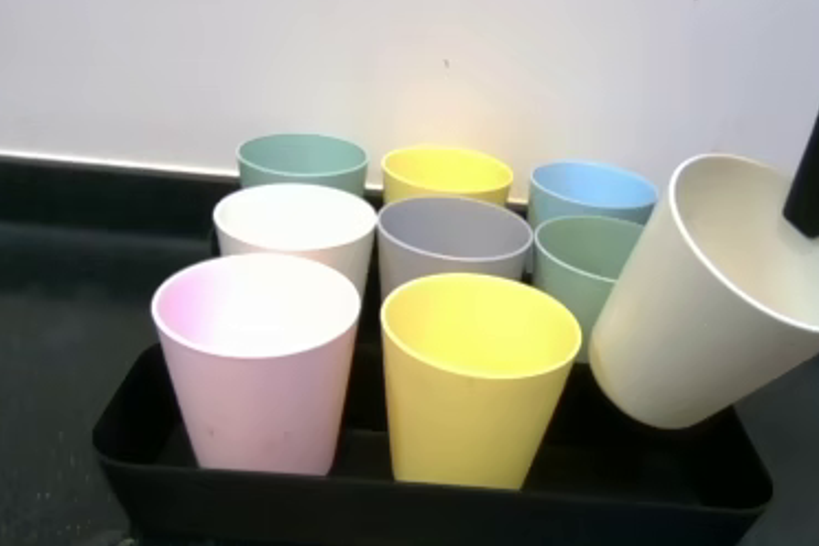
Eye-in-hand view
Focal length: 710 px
Dragging the mouse pointer from the yellow cup at (x=476, y=379) to the cream cup at (x=725, y=293) in this image, which way would it move, left or right? Answer: right
Which of the yellow cup at (x=476, y=379) or the cream cup at (x=725, y=293) leaves more empty space between itself and the bottom of the image? Answer: the cream cup
In Hebrew reading order, which of the pink cup at (x=258, y=359) or the cream cup at (x=725, y=293) would be read last? Answer: the pink cup
